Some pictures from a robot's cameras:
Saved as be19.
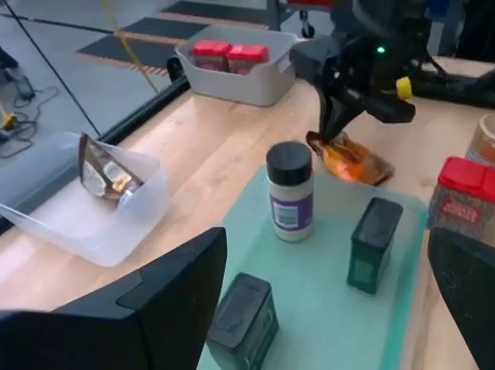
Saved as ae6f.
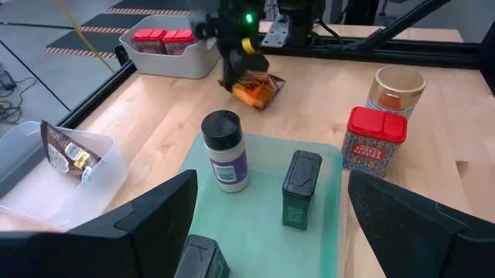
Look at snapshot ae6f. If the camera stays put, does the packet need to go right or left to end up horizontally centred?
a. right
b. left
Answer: a. right
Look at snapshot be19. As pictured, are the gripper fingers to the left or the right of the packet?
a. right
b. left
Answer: b. left
